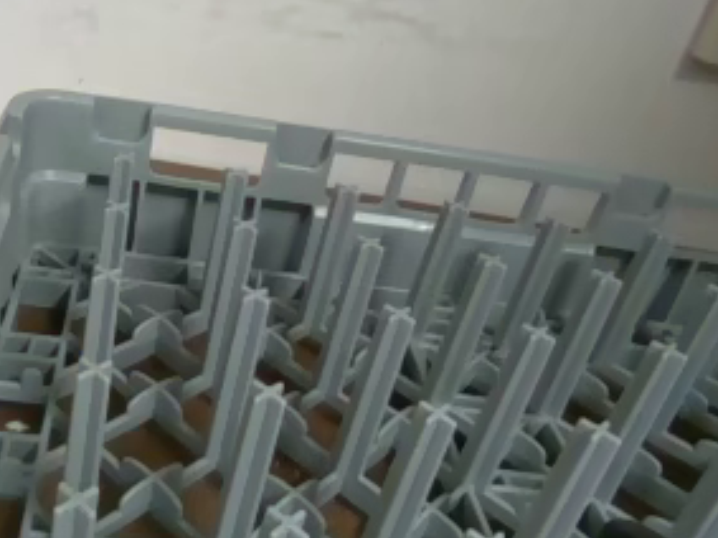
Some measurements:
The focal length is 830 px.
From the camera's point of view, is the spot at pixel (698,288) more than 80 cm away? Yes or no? No.
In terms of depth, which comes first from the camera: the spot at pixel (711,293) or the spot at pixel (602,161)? spot at pixel (711,293)
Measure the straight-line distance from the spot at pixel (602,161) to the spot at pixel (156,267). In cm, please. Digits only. 37.0
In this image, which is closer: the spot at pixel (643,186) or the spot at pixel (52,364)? spot at pixel (52,364)
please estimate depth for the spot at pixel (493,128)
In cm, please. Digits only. 63.7
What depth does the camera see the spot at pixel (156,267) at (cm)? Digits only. 44.2
